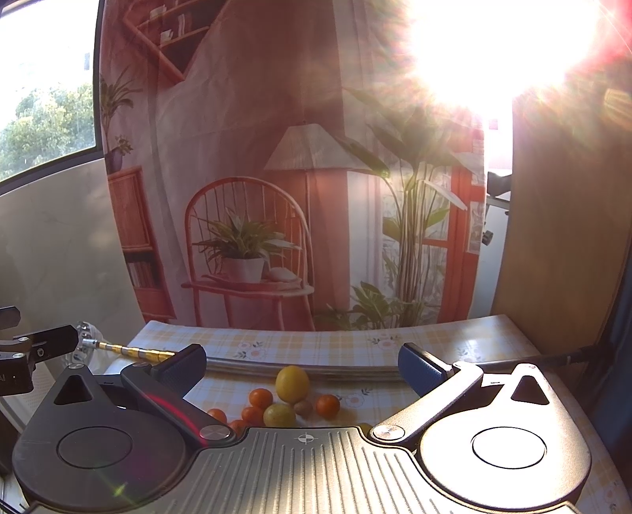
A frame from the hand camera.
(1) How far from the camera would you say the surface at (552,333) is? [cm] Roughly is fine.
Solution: Approximately 50 cm.
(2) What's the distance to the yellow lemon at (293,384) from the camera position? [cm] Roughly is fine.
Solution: Approximately 42 cm.
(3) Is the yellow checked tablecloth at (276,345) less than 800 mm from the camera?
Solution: Yes.
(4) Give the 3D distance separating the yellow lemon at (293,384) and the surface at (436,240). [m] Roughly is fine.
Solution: Approximately 0.56 m.
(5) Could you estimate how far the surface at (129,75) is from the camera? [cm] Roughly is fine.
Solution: Approximately 71 cm.
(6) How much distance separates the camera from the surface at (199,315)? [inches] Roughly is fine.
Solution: Approximately 40 in.
